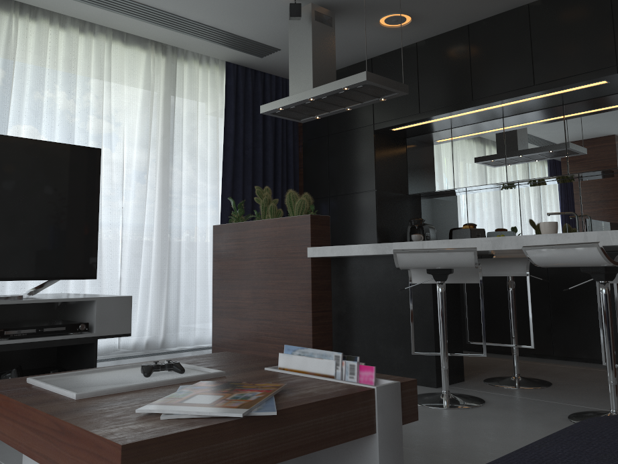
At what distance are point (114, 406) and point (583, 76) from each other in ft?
12.5

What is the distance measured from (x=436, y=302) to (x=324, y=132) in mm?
2883

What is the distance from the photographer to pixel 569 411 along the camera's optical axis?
2648 mm

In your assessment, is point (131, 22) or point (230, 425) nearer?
point (230, 425)

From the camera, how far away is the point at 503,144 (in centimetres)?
491

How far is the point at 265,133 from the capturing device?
5.72 meters

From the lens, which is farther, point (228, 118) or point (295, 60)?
point (228, 118)

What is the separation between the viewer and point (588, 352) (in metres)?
3.94

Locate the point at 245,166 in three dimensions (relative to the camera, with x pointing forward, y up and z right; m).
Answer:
(5.51, 0.61, -0.59)

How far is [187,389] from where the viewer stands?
1351mm

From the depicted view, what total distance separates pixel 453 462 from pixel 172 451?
1.22 m

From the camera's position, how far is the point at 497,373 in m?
3.60

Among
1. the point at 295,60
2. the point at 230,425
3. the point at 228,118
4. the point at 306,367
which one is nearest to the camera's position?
the point at 230,425

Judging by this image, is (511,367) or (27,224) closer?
(27,224)

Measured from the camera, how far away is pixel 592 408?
8.88ft

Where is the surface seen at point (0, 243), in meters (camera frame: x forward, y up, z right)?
(2.80, -0.06, -1.47)

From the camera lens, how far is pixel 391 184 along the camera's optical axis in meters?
5.41

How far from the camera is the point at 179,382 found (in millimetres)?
1509

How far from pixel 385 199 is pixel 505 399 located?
106 inches

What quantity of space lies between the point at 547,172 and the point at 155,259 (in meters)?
3.21

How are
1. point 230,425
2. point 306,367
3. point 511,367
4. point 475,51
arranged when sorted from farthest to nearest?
point 475,51, point 511,367, point 306,367, point 230,425

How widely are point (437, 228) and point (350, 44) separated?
188cm

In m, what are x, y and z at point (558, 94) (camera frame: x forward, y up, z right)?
(4.26, 1.00, 1.81)
